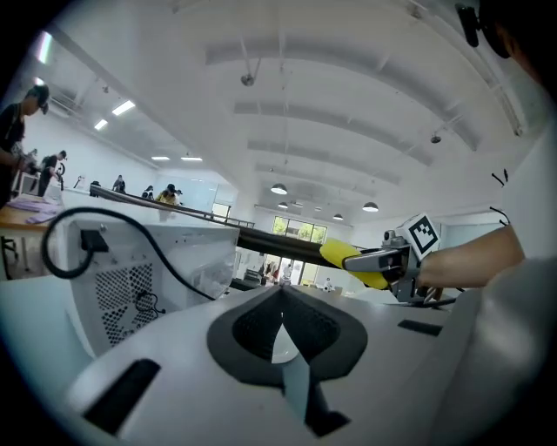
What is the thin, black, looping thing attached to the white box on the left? A black cable
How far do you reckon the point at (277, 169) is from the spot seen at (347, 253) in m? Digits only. 5.474
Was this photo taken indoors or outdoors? The photo was taken indoors.
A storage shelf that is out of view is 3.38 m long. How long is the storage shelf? 3.38 m
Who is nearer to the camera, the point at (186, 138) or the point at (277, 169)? point at (186, 138)
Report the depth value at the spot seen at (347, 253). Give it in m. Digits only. 0.227
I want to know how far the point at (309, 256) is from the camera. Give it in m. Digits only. 0.465
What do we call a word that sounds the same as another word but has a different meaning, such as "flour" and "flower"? Such a word is called a homophone.
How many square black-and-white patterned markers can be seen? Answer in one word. One
